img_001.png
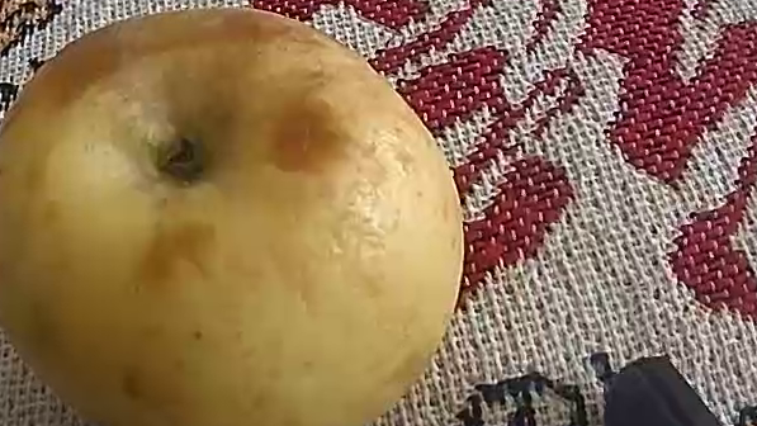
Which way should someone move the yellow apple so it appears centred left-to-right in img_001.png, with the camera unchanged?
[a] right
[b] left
a
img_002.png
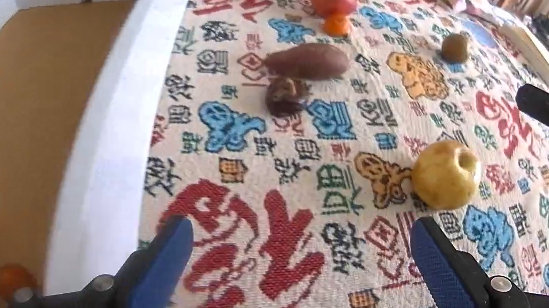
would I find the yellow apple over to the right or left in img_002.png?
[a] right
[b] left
a
